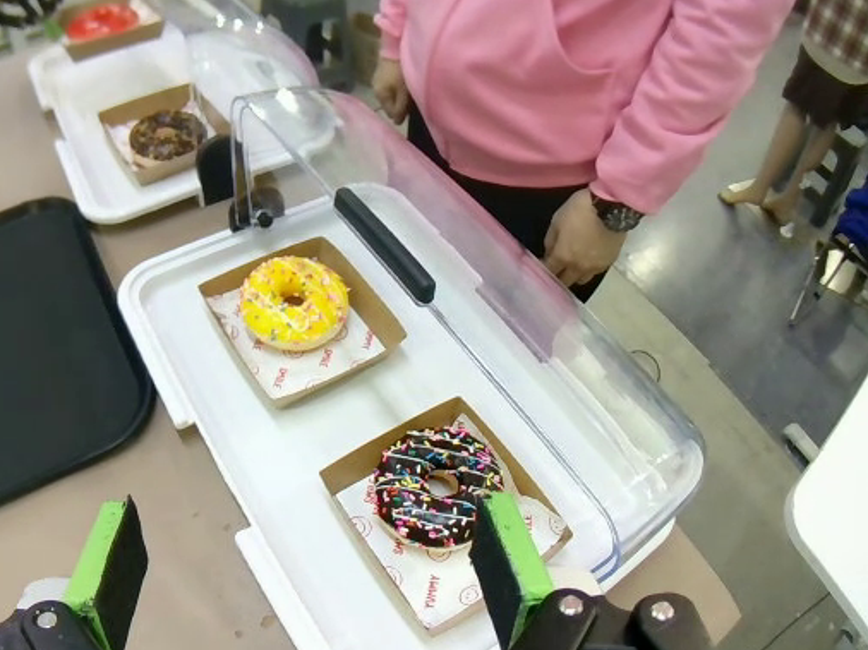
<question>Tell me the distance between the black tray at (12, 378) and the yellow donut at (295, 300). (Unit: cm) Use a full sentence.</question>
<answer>The black tray at (12, 378) and the yellow donut at (295, 300) are 27 centimetres apart.</answer>
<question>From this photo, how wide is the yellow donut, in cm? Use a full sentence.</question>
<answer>Edge to edge, the yellow donut spans 9 centimetres.</answer>
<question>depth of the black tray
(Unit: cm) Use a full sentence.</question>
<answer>Measured from the camera, the black tray is 51 centimetres away.</answer>
